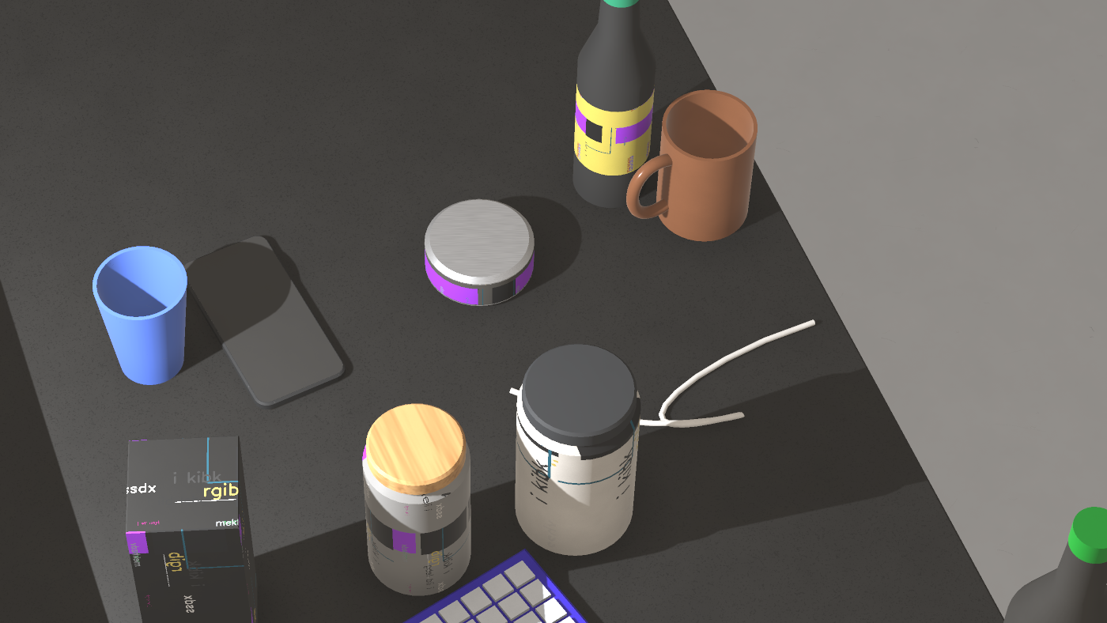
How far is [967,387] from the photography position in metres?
3.033

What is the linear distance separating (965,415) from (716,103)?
961mm

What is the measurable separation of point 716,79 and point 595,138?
119.2 cm

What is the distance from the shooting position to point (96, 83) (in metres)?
2.261

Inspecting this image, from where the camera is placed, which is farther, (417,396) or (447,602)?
(417,396)

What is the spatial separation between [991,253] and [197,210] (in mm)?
1245

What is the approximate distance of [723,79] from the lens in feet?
10.837

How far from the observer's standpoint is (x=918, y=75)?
3.314 metres

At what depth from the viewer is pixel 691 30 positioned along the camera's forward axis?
3.351 meters

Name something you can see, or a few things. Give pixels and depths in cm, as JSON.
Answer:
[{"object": "jar", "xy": [417, 499], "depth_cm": 186.7}, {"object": "can", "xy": [479, 252], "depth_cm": 211.6}]

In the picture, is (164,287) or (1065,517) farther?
(1065,517)

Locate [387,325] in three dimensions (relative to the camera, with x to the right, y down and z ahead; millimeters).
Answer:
(-128, 11, 2116)

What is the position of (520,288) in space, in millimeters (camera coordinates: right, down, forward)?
(-25, -17, 2131)

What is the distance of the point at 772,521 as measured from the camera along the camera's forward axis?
6.607 feet

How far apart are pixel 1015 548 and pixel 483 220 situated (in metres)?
0.995

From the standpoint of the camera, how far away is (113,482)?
2022 millimetres

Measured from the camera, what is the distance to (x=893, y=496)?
2029mm

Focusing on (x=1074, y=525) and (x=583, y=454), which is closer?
(x=1074, y=525)
